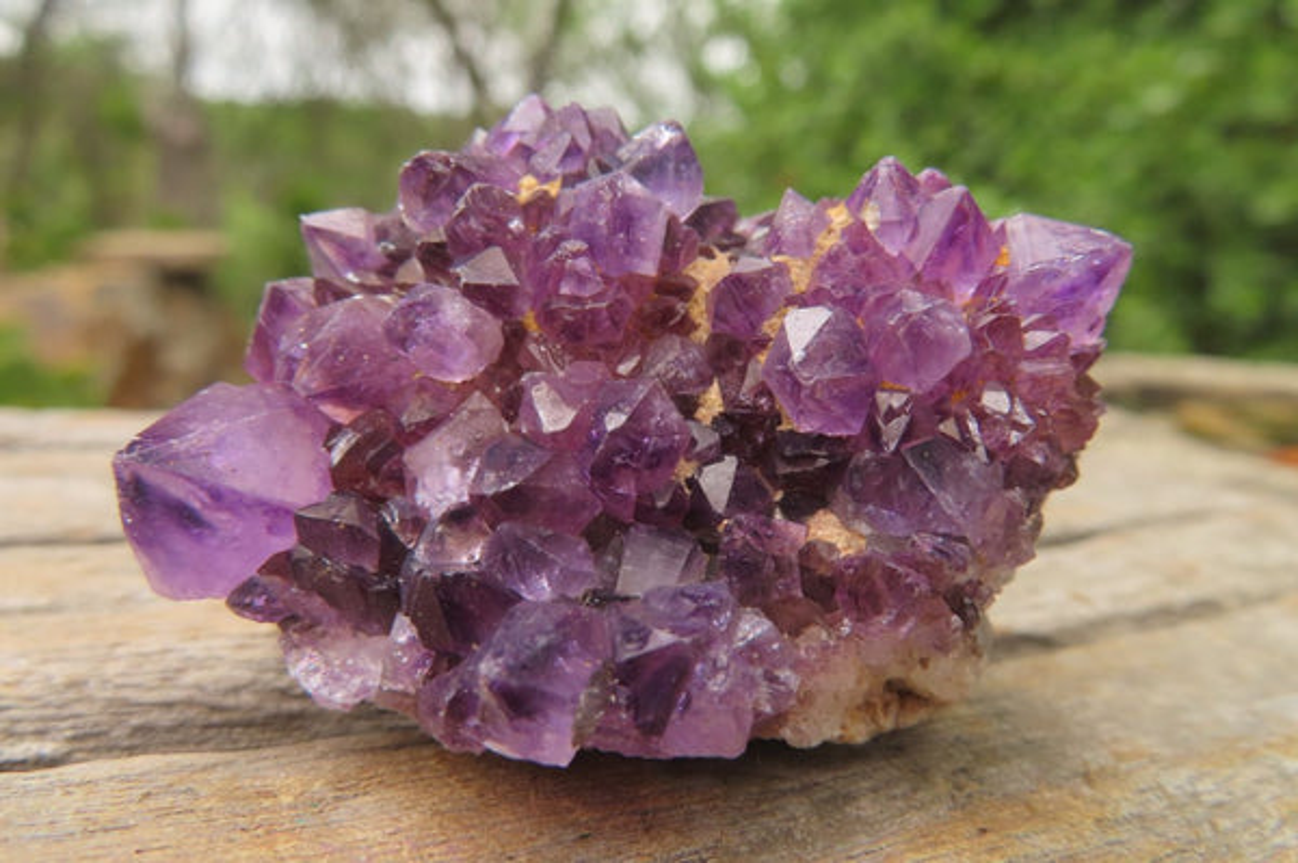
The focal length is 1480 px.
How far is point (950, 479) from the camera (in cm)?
13.5
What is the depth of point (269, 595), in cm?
14.1
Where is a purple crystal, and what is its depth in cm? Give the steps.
Location: (634, 444)
Edge pixels: (124, 505), (1093, 401)
Size in the image = √((1093 − 124)² + (505 − 401)²) = 975 px
Actual size ≈ 9.0 cm
Distance from the camera = focal length × actual size ÷ size in the image = 1480 × 9.0 ÷ 975 = 13.7 cm
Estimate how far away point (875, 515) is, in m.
0.14
